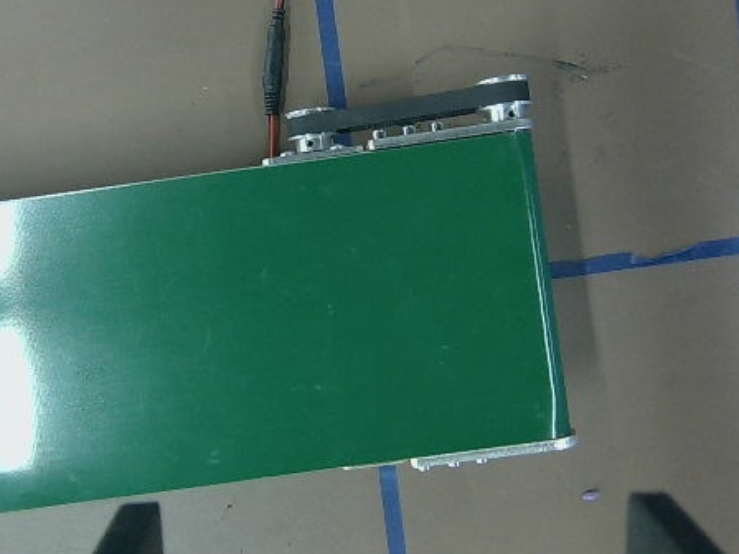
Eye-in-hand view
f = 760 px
Tell me the distance from the viewpoint to the spot at pixel (150, 399). Reply in plain English.
The spot at pixel (150, 399) sits about 374 millimeters away.

What's the depth to the spot at pixel (14, 267)? Reply in plain English.
Its depth is about 368 millimeters.

How far does the camera sit from the spot at pixel (390, 272)? Reply in plain English.
373 millimeters or so.

How far does the spot at pixel (637, 208) lie from the point of view of this shot? Reply in plain English.
Around 441 millimeters.

What's the camera depth reading for the spot at pixel (568, 262)? Reply in plain English.
That's 442 millimeters.

What's the camera depth reading for the spot at pixel (576, 543)? Reply in plain English.
I'd estimate 455 millimeters.

